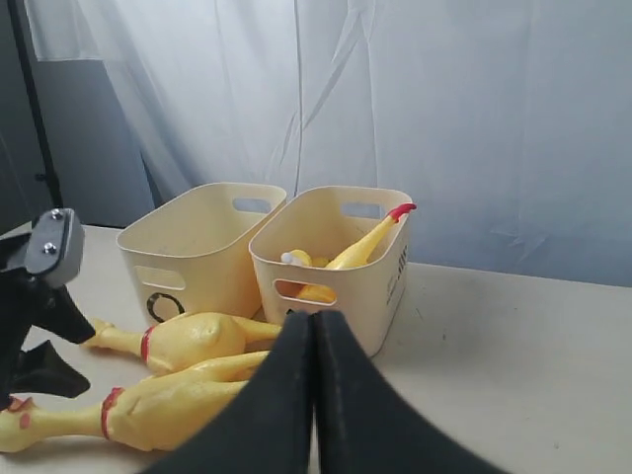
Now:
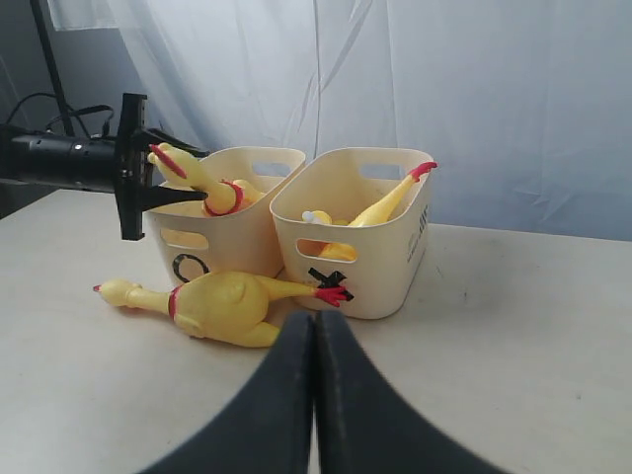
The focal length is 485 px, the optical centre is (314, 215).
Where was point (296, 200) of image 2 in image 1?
[276, 239]
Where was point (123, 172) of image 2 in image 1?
moved
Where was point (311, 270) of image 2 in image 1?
[289, 311]
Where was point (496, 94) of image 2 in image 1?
[473, 137]
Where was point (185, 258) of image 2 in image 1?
[160, 297]
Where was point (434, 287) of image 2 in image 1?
[413, 329]
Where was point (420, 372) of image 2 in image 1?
hidden
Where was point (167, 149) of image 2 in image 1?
moved
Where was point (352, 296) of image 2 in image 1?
hidden
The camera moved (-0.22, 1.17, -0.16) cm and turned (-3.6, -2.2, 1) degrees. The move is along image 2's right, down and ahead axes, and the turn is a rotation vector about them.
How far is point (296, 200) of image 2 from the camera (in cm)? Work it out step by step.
Same point in image 1: (276, 239)
Lens distortion: small
Corrected for the turn = (276, 239) rotated by (3.6, 2.2, -1) degrees = (295, 209)
Parallax in y = 209 - 200 = 9 px, too small to triangulate
Depth by eye ≈ 68.4 cm
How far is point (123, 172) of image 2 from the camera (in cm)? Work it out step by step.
Same point in image 1: it moved, so can't triangulate
Depth by eye ≈ 49.7 cm
